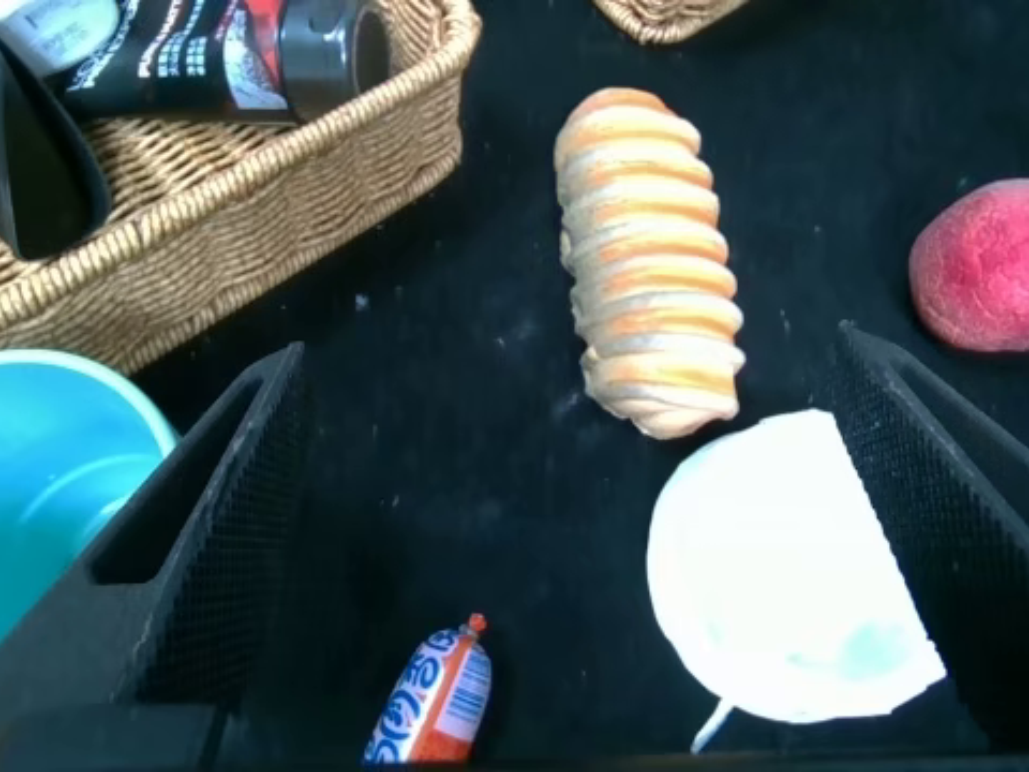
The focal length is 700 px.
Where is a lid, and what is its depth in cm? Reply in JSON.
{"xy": [783, 569], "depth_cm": 24.6}
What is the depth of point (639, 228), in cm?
24.9
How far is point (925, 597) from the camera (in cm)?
9.4
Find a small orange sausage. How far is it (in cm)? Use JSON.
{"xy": [436, 698], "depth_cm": 20.1}
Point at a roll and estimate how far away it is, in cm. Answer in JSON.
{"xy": [650, 256], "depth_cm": 24.8}
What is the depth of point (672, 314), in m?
0.238
